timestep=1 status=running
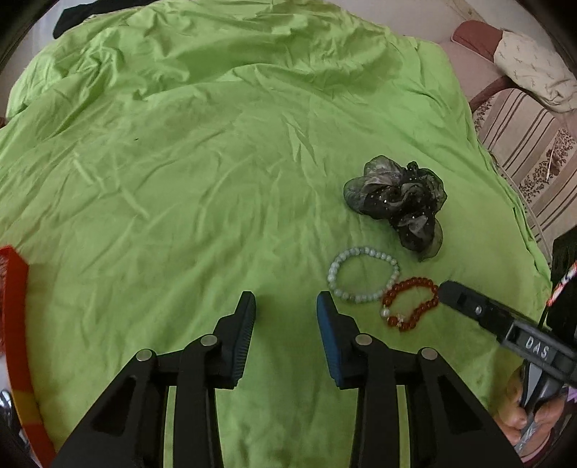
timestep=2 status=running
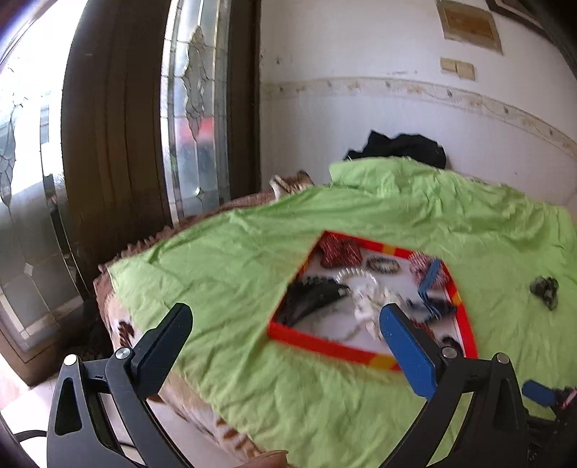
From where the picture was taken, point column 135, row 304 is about 28.4 cm away.
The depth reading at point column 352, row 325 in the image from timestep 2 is 25.8 cm.
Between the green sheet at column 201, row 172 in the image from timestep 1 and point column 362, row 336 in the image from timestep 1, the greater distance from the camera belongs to the green sheet at column 201, row 172 in the image from timestep 1.
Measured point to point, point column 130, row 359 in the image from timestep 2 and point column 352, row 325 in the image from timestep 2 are 25.3 cm apart.
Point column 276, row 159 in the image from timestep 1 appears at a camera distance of 19.8 cm.
